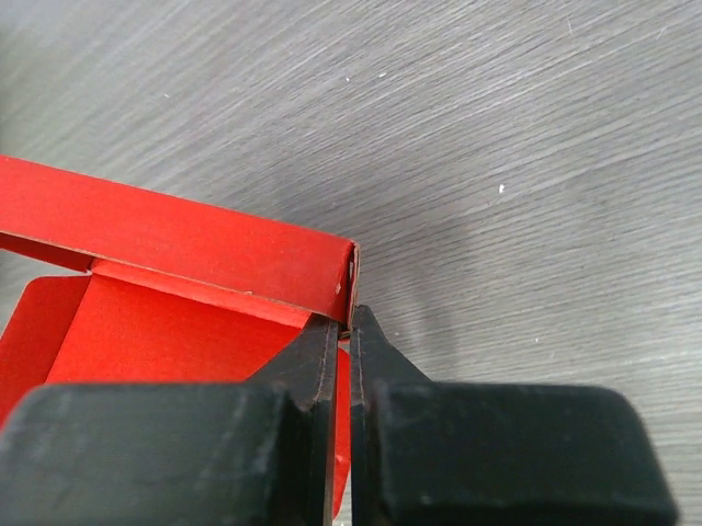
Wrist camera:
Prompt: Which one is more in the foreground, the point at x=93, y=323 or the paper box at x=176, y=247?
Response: Should be the paper box at x=176, y=247.

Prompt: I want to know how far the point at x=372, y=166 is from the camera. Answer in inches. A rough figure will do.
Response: The camera is 9 inches from the point at x=372, y=166.

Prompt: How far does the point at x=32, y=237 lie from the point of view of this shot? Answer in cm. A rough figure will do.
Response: 12 centimeters.

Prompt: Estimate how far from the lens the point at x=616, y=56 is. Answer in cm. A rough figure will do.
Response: That's 18 centimeters.

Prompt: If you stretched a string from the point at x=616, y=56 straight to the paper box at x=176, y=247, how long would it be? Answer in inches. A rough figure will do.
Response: About 8 inches, straight-line.

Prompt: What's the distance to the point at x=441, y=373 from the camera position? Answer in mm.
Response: 221 millimeters.

